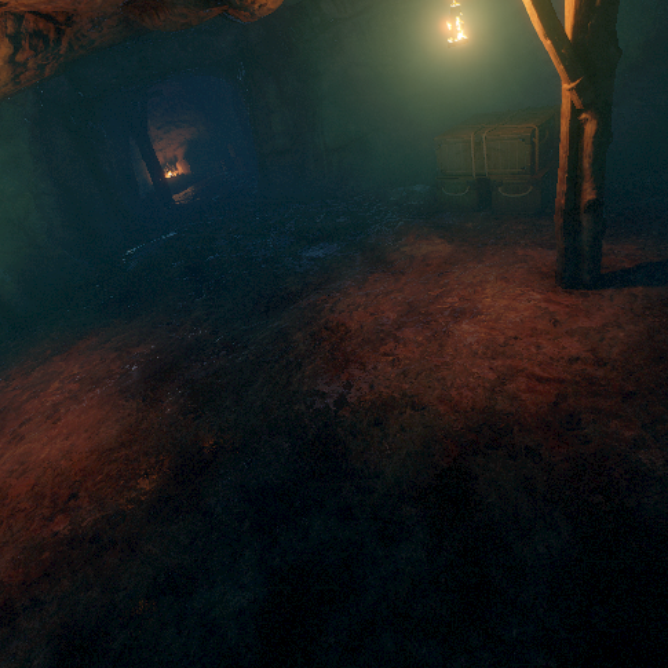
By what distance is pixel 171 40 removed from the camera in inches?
428

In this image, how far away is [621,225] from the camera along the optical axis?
8.05 m

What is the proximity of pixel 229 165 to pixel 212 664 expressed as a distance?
20748mm

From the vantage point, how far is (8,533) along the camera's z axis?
4.97 meters

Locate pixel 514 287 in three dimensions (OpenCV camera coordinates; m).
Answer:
(2.73, -0.75, 6.94)

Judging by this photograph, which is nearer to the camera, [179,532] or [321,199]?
[179,532]

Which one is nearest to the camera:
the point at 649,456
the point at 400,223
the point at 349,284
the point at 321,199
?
the point at 649,456

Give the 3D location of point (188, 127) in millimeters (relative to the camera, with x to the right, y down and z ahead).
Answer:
(-7263, -10283, 20551)

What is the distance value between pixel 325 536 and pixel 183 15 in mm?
6987

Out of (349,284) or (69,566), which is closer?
(69,566)

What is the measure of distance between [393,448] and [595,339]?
9.65 ft

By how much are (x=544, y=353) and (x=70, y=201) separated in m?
14.1

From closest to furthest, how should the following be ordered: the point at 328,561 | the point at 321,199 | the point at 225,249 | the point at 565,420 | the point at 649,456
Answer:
the point at 328,561, the point at 649,456, the point at 565,420, the point at 225,249, the point at 321,199

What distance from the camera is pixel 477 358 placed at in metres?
5.83

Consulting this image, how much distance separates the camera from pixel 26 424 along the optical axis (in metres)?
6.57

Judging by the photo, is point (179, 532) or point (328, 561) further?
point (179, 532)

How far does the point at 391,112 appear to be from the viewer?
13048 mm

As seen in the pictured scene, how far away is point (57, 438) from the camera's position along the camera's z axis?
241 inches

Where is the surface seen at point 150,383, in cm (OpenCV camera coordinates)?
(-289, 75, 679)

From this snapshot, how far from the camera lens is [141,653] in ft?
12.0

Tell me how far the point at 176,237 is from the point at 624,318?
11.4 m

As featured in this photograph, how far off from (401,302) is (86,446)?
512cm

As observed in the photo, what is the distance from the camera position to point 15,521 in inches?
201
